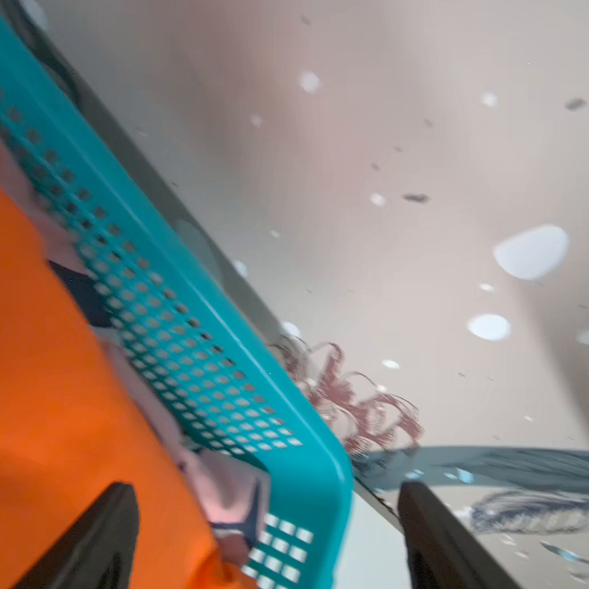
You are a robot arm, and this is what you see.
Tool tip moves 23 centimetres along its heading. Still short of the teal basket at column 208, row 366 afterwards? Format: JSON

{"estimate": false}

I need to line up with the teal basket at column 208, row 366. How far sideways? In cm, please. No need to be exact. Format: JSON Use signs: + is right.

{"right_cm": -4}

